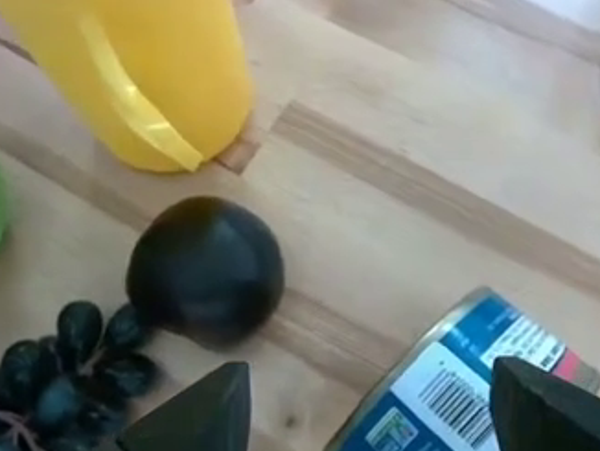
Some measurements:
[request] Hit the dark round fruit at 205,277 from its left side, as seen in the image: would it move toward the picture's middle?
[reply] yes
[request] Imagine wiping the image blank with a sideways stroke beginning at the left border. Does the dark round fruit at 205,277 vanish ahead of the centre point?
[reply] yes
